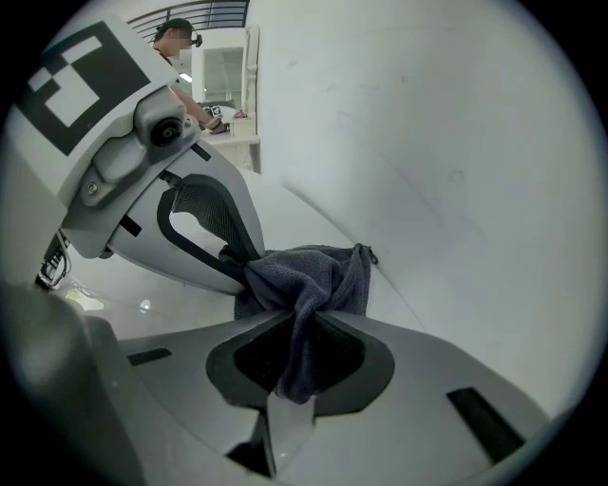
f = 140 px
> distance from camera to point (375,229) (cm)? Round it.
That's 14 centimetres.
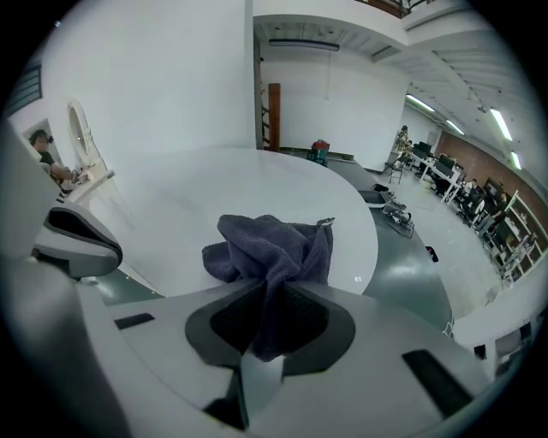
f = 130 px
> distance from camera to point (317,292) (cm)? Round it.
That's 7 centimetres.
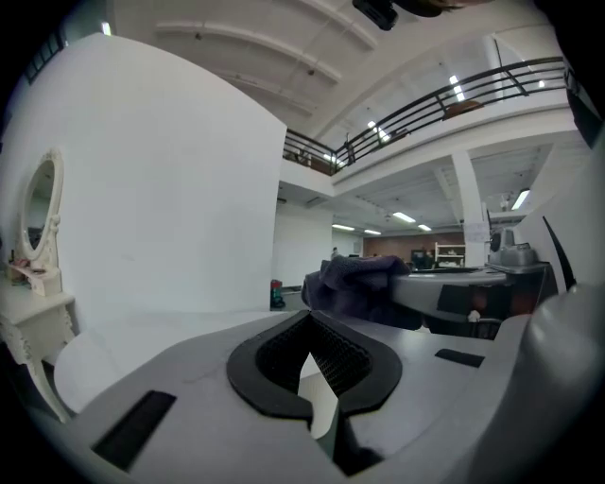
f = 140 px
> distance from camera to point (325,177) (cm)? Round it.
That's 302 centimetres.
